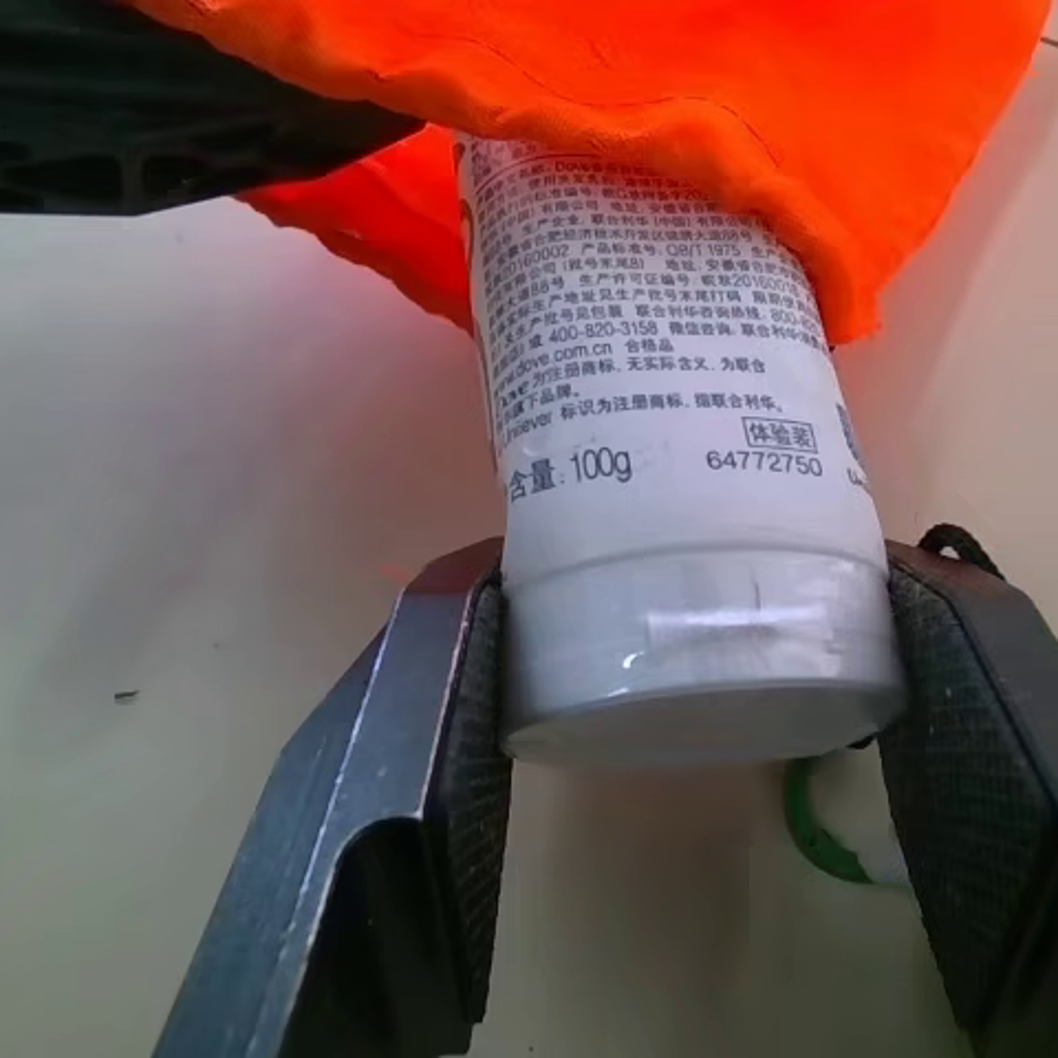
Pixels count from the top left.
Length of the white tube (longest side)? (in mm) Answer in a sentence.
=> In real life, the white tube is about 58 millimeters long.
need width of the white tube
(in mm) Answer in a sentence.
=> The real-world width of the white tube is close to 35 millimeters.
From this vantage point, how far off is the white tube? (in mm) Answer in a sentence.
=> Relative to the camera, the white tube sits at a depth of 76 millimeters.
